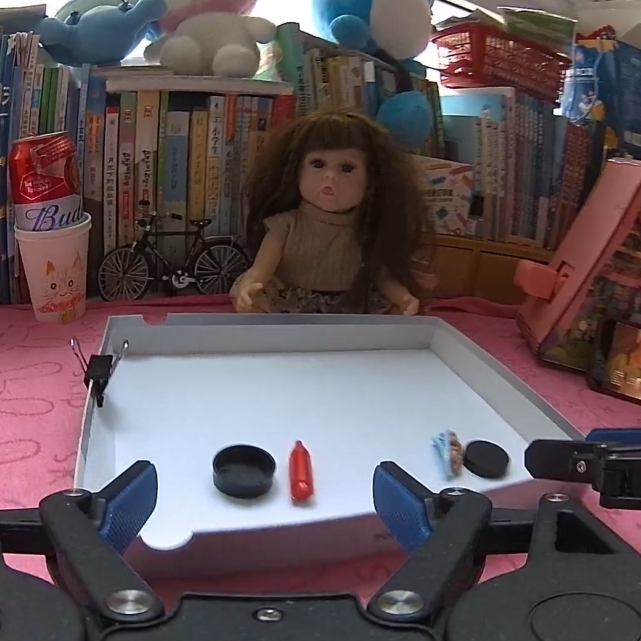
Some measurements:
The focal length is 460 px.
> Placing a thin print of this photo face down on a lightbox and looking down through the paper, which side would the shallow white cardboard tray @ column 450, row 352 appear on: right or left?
left
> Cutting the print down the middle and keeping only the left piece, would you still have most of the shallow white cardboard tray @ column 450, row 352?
no
